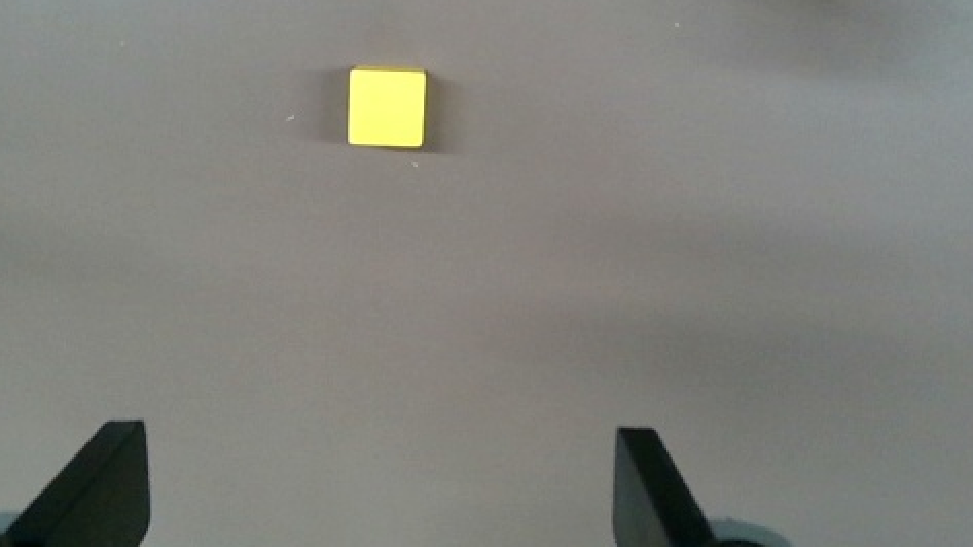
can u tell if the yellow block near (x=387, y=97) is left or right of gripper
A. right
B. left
B
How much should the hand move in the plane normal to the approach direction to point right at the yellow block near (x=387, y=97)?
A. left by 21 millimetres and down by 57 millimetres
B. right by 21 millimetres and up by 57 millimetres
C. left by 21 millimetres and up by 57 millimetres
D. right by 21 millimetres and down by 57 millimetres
C
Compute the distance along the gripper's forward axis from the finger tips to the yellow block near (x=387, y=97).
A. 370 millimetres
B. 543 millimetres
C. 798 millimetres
A
